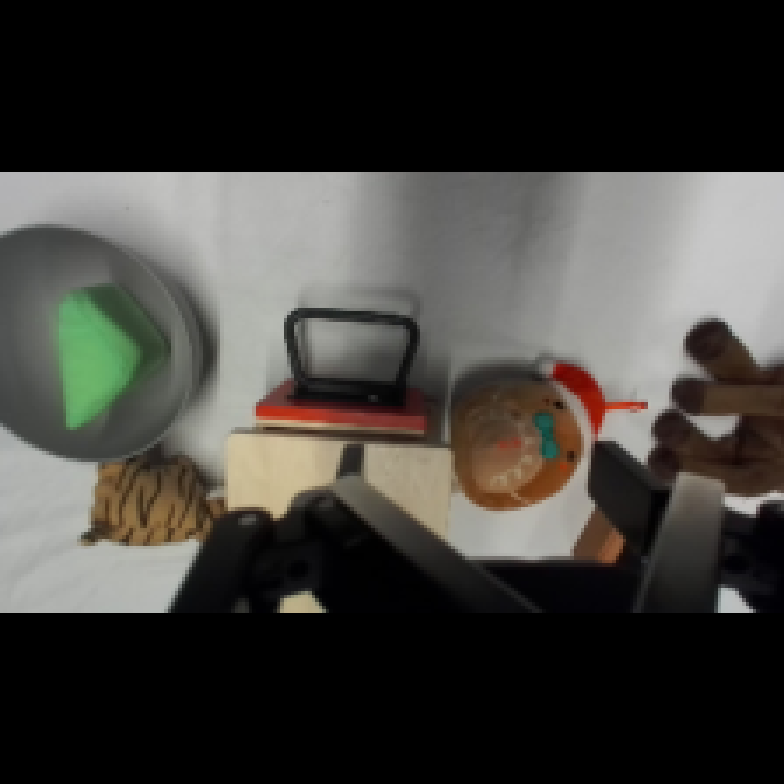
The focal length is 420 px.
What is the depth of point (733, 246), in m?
0.35
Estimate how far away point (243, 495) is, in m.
0.29
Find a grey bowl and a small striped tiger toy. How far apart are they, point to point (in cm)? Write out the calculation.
Grey bowl: at (166, 281), depth: about 31.5 cm
Small striped tiger toy: at (148, 498), depth: about 33.9 cm
Difference across the image: about 17.0 cm
Depth difference = 33.9 - 31.5 = 2.4 cm
Total distance = sqrt(difference across the image^2 + depth difference^2) = sqrt(17.0^2 + 2.4^2) = 17.2 cm
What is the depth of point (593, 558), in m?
0.40
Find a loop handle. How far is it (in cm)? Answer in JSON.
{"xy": [351, 358], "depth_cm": 37.7}
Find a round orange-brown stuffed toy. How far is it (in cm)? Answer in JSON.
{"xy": [516, 439], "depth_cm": 31.7}
